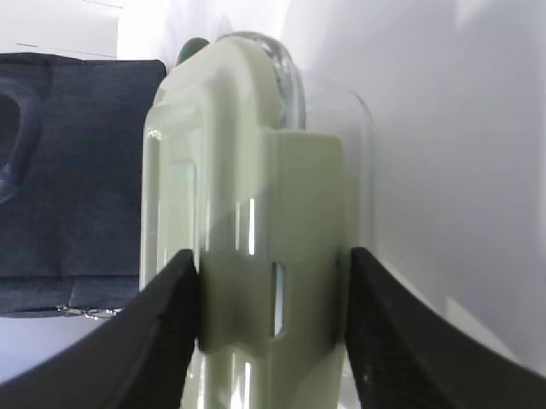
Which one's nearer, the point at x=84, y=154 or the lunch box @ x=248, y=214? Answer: The nearer one is the lunch box @ x=248, y=214.
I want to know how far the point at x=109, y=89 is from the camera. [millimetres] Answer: The camera is 396 mm from the point at x=109, y=89.
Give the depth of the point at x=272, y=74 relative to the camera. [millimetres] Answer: Its depth is about 101 mm.
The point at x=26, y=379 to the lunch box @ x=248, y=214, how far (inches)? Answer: I get 2.1 in.
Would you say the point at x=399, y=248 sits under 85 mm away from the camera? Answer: No.
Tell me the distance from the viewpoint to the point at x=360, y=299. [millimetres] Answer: Its depth is about 98 mm.
